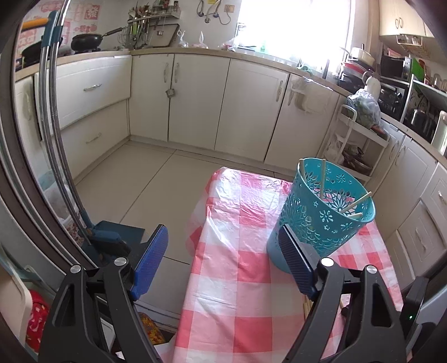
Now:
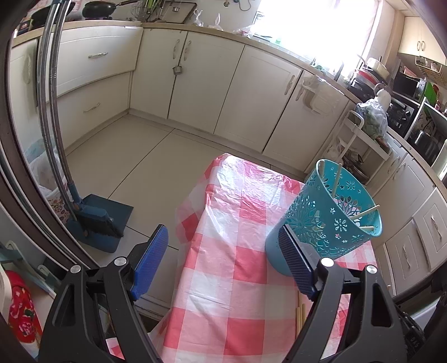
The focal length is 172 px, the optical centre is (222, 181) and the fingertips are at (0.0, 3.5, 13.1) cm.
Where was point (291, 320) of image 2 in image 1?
[299, 315]
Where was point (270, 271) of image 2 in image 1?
[274, 270]
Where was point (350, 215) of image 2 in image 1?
[345, 207]
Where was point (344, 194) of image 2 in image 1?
[336, 187]
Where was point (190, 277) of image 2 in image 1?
[196, 281]
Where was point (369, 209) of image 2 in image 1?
[361, 197]
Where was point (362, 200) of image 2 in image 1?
[354, 190]
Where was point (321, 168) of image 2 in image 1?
[301, 166]
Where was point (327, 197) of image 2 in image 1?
[308, 192]
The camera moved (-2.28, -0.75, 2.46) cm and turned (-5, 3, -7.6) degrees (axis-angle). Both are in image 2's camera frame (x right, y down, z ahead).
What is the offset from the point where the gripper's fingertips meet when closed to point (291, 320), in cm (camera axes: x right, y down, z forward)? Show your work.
Same point in image 1: (299, 315)
Lens distortion: too large to triangulate
Estimated depth ≈ 17.6 cm
Right of the camera ≈ 10.2 cm
Down from the camera ≈ 20.6 cm
Offset = (right, down, depth) - fingertips = (10.2, 20.6, 17.6) - (0.0, 3.5, 13.1) = (10.2, 17.1, 4.5) cm
Between the fingers? no
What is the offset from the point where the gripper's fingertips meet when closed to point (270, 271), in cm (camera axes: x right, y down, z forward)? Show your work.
Same point in image 1: (274, 270)
Lens distortion: too large to triangulate
Estimated depth ≈ 23.4 cm
Right of the camera ≈ 7.5 cm
Down from the camera ≈ 14.0 cm
Offset = (right, down, depth) - fingertips = (7.5, 14.0, 23.4) - (0.0, 3.5, 13.1) = (7.5, 10.5, 10.3) cm
Between the fingers? no
